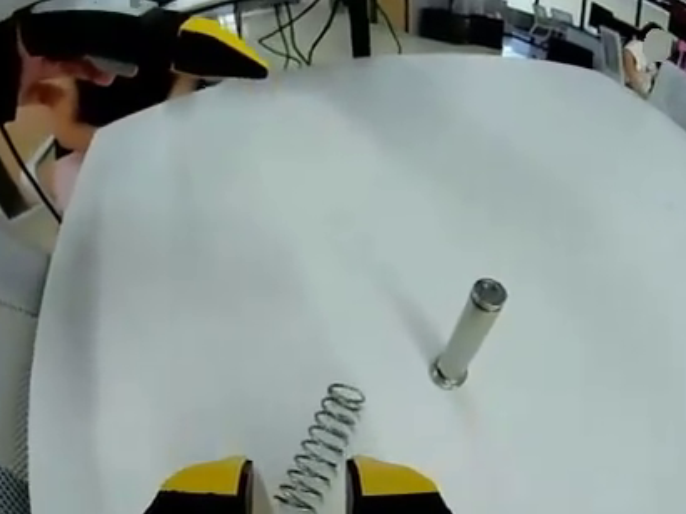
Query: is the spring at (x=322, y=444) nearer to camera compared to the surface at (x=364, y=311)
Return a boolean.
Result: true
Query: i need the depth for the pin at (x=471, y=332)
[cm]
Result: 11.4 centimetres
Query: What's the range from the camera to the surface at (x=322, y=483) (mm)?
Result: 108 millimetres
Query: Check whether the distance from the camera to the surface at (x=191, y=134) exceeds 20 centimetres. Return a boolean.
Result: true
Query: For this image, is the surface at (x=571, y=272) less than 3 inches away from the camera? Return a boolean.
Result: false
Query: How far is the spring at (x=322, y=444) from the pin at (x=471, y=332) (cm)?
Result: 6.8 centimetres
